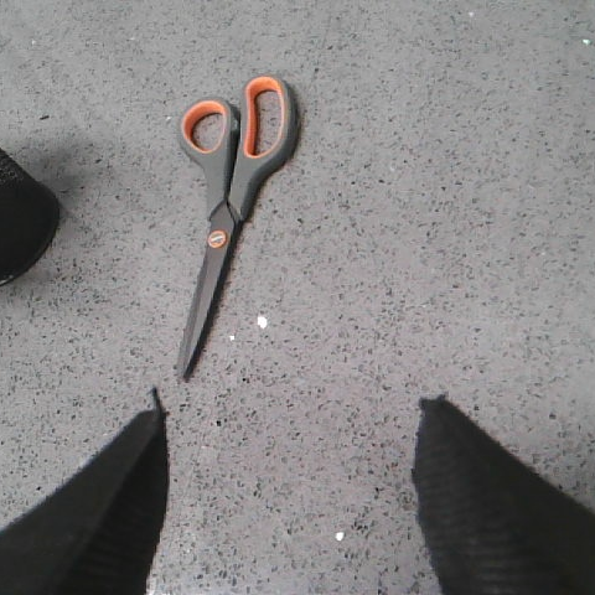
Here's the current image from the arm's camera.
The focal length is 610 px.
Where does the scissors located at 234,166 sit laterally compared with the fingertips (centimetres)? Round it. 3 cm to the left.
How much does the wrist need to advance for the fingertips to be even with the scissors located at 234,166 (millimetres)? 261 mm.
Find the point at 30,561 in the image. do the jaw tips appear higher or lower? Higher.
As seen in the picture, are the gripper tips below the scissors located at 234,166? Yes.
